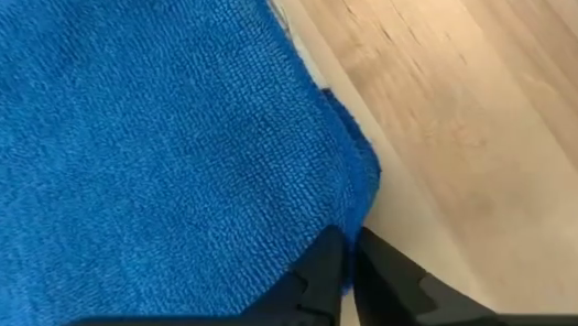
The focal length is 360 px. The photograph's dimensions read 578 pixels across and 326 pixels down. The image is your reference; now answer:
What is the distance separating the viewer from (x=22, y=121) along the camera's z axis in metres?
0.135

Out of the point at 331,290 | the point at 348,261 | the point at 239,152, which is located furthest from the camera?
the point at 239,152

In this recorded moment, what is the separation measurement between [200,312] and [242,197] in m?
0.040

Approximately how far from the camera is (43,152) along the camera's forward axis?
0.439ft

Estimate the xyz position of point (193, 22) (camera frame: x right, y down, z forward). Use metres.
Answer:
(-0.033, -0.048, 0.127)

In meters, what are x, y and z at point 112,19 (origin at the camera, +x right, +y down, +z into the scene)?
(-0.061, -0.050, 0.131)

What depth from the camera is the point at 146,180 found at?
12.6 centimetres

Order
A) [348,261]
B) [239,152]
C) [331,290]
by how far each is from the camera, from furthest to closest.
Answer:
1. [239,152]
2. [348,261]
3. [331,290]

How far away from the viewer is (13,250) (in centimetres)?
13.4

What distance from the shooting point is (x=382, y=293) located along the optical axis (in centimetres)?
6.8

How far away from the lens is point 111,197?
129 millimetres

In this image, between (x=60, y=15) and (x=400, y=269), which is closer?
(x=400, y=269)

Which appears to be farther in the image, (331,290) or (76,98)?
(76,98)

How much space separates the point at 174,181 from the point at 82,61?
0.055m

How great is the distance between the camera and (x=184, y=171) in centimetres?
12.4

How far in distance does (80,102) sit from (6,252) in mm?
62

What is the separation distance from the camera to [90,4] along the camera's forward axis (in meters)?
0.131

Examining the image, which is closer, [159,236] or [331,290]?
[331,290]

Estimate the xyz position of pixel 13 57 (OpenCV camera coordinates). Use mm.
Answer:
(-97, -37, 135)

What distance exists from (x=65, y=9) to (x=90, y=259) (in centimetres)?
8.8

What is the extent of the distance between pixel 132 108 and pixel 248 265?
0.224 ft

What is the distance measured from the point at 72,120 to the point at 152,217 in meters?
0.046

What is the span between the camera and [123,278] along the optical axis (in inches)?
4.94
